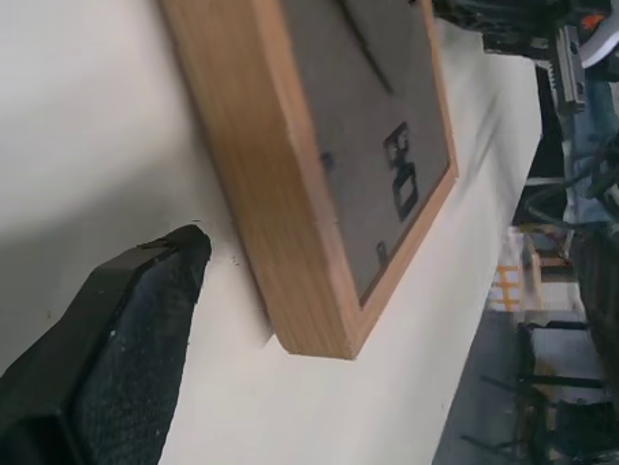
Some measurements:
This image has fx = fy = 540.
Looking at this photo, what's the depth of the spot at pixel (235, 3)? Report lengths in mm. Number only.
98
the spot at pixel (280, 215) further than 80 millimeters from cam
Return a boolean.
true
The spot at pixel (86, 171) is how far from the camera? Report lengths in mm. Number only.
98
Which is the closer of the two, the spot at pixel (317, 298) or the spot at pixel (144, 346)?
spot at pixel (144, 346)
